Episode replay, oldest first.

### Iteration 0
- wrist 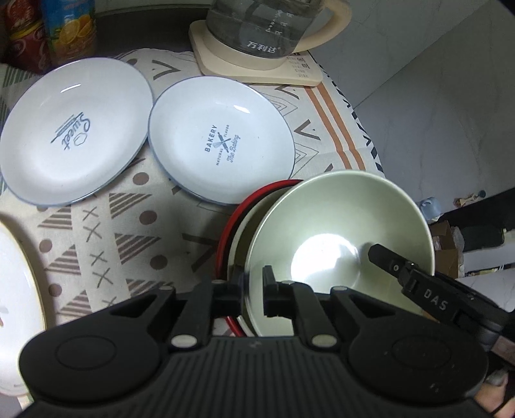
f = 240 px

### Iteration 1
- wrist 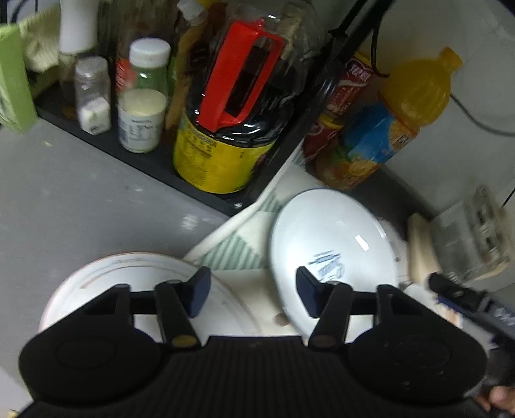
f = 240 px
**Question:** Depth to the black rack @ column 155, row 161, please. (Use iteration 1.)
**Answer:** 25.9 cm


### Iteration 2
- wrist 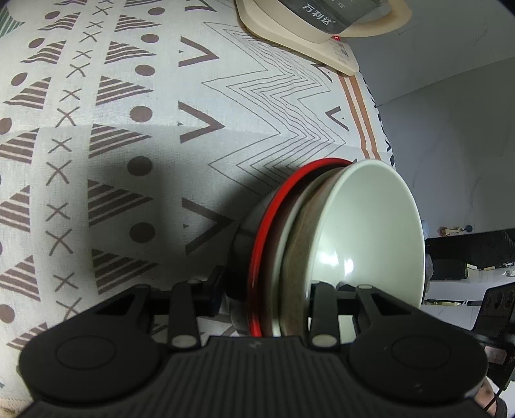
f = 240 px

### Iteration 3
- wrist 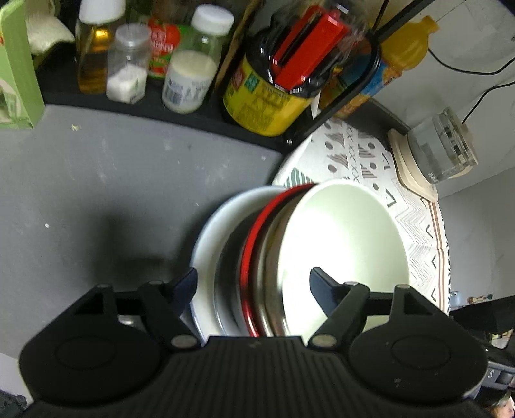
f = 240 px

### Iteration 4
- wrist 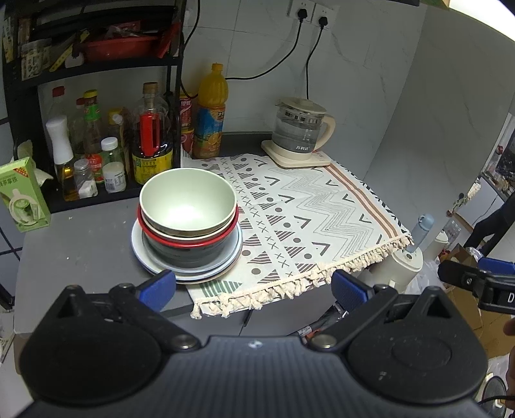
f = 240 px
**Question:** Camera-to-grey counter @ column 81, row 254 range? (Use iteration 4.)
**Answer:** 37.5 cm

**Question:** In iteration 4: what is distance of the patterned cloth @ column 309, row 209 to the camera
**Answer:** 59.7 cm

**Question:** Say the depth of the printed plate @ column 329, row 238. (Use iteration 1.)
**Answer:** 30.6 cm

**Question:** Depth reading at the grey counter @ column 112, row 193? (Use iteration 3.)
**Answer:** 21.5 cm

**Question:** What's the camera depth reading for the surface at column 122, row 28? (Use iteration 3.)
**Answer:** 15.3 cm

